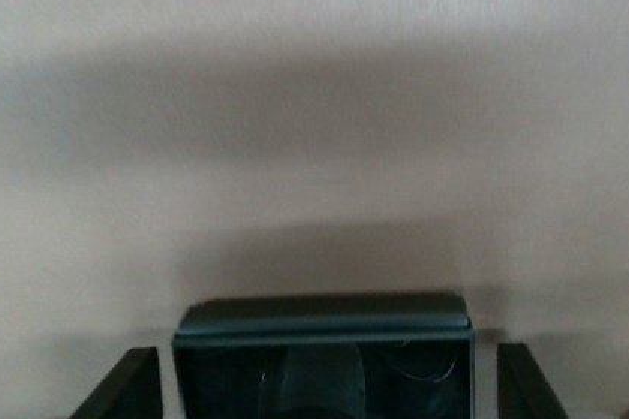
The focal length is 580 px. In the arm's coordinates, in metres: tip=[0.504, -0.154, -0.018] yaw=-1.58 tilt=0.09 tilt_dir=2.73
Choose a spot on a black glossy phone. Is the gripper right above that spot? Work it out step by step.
Black glossy phone: at (379, 383)
Where the gripper would land: (329, 356)
Gap right in the image ≈ 0.015 m
Gap up in the image ≈ 0.005 m, after correcting for the viewing angle (in raw pixels, the point is below the landing spot)
Image right, in the arm's axes = (cos(yaw), sin(yaw)) = (cos(-1.58), sin(-1.58)) = (-0.009, -1.000)
Image up, in the arm's axes = (-sin(yaw), cos(yaw)) = (1.000, -0.009)
Move = gap right × image right + gap up × image up = 0.015 × (-0.009, -1.000) + 0.005 × (1.000, -0.009) = (0.005, -0.015) m
Goal = tip + move = (0.504, -0.154) + (0.005, -0.015) = (0.509, -0.169) m
Distance to move = √(0.005² + (-0.015)²) = 0.016 m
Lined up (within 0.02 m)? 0.016 < 0.02, so yes
